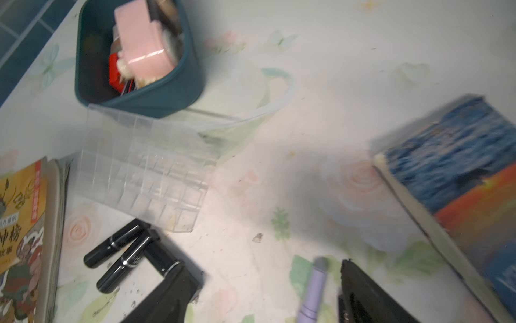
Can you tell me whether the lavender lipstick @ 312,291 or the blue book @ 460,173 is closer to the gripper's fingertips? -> lavender lipstick
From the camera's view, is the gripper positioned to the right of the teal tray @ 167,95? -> yes
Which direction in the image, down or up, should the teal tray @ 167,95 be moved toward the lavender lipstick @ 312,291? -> down
